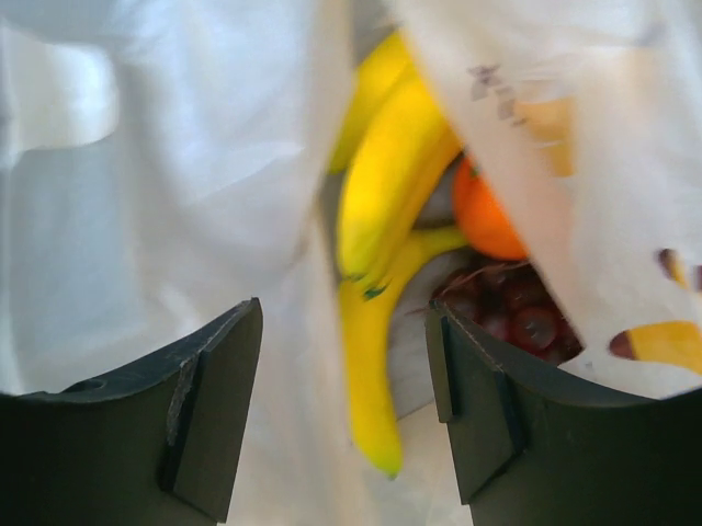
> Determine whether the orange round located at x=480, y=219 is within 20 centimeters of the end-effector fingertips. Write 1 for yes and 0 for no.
1
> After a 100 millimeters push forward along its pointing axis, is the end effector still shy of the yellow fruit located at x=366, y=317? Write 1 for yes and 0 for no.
0
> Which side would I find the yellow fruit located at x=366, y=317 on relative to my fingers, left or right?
Right
